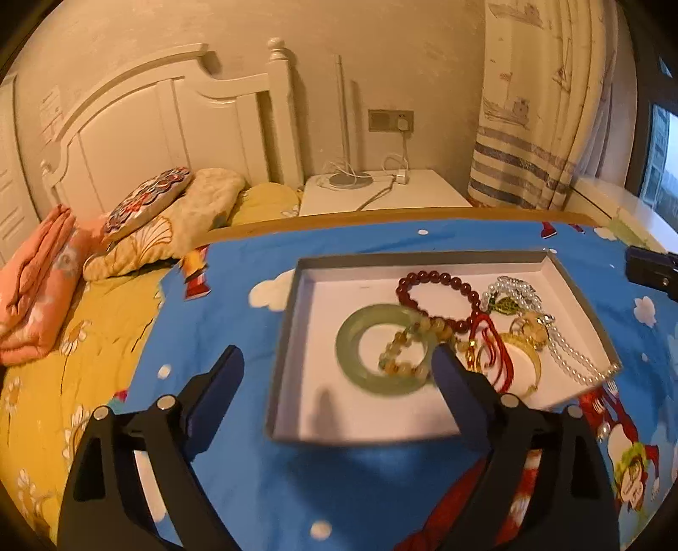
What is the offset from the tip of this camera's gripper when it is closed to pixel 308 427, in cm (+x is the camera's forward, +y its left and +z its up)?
(2.8, 2.0, -6.7)

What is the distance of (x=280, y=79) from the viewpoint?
66.6 cm

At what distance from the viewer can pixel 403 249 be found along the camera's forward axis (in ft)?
0.970

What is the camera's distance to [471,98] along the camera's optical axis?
0.751 meters

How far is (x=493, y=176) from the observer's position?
655mm

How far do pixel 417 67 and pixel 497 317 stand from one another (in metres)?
0.953

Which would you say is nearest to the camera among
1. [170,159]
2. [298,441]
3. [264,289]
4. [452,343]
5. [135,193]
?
[298,441]

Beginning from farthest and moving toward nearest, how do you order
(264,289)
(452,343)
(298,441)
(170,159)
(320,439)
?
(170,159) > (264,289) > (452,343) > (320,439) > (298,441)

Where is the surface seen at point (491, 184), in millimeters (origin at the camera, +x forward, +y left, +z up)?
(669, -472, 292)

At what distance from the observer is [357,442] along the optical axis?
14.5 cm

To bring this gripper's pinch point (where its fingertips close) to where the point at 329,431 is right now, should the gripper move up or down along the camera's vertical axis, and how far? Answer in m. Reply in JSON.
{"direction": "down", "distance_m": 0.068}

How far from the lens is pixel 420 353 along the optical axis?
18.2 cm

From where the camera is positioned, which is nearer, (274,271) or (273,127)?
(274,271)

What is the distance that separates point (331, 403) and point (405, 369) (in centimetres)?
5.7

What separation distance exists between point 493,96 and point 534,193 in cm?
32.0

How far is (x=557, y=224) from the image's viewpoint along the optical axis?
0.333 meters

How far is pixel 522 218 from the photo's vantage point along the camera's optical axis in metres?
0.352

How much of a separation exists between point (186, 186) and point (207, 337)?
29.39 inches

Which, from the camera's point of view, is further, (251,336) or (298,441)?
(251,336)

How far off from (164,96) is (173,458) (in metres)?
1.135

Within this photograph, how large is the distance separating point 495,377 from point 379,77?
3.212 ft

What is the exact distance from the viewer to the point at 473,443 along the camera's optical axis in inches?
2.57

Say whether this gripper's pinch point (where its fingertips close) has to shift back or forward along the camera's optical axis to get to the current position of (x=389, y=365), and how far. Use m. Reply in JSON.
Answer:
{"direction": "forward", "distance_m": 0.039}

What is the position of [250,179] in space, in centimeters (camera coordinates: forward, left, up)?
(92.4, 33.9, 38.7)

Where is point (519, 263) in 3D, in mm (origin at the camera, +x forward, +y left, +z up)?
(247, -208, 17)

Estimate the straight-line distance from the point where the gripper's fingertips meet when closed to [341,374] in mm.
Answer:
69

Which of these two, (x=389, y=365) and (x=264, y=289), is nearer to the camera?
(x=389, y=365)
